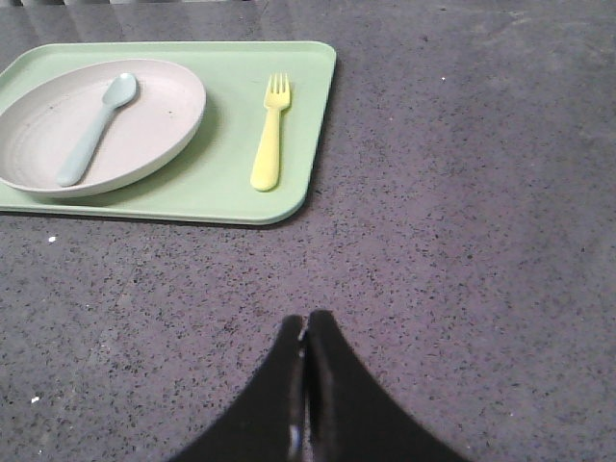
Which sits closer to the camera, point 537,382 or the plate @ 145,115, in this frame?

point 537,382

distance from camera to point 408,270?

0.321 m

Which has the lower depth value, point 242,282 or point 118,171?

point 242,282

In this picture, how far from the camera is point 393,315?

0.300 m

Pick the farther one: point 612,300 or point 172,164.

point 172,164

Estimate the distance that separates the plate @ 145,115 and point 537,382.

0.399 m

